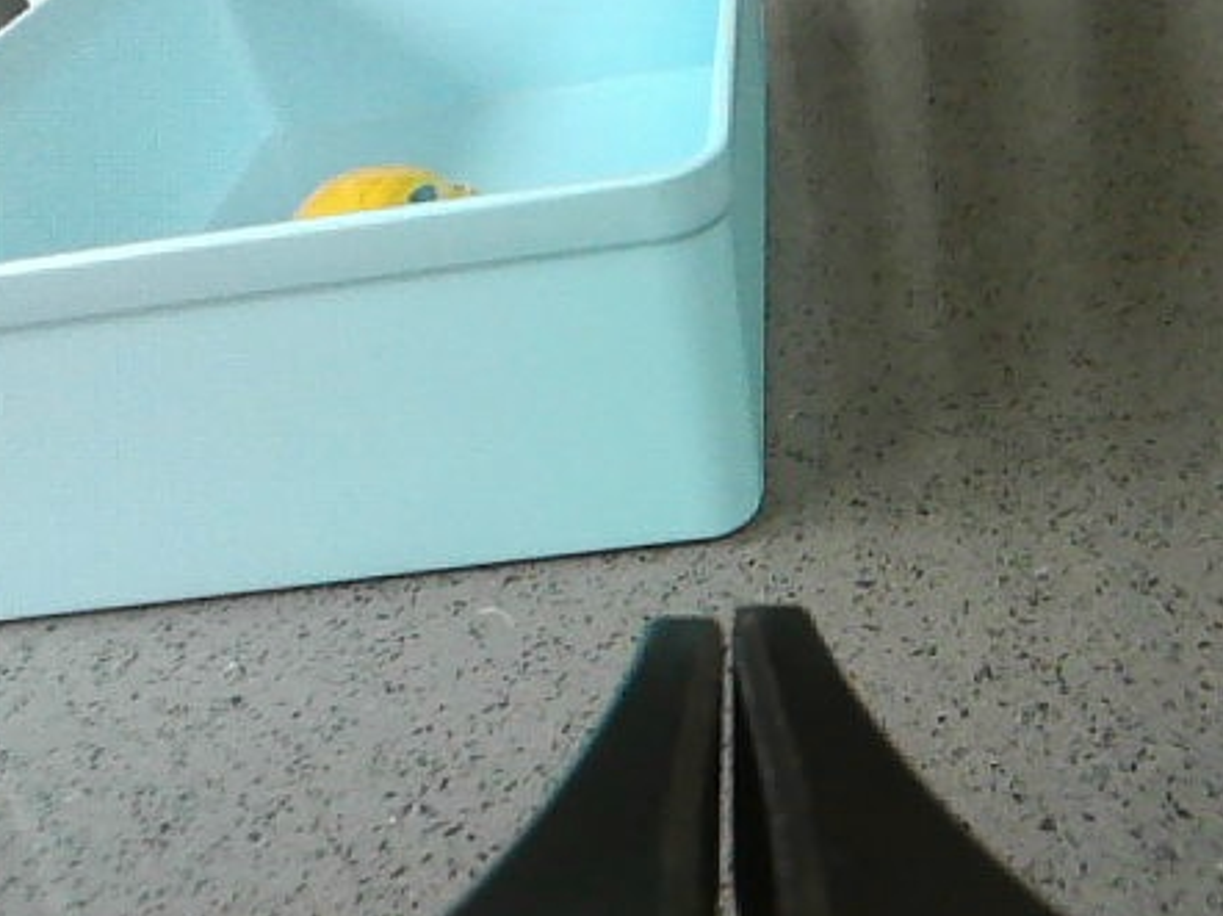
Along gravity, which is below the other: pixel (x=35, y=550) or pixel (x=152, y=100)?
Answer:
pixel (x=35, y=550)
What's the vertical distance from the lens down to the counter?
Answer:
21.6 centimeters
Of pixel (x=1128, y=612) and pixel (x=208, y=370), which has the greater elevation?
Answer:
pixel (x=208, y=370)
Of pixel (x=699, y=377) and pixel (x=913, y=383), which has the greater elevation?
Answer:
pixel (x=699, y=377)
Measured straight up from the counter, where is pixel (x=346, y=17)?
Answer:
4.8 centimeters
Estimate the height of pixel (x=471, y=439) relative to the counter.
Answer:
4.4 centimeters
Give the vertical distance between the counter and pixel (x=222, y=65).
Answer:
4.4 centimeters
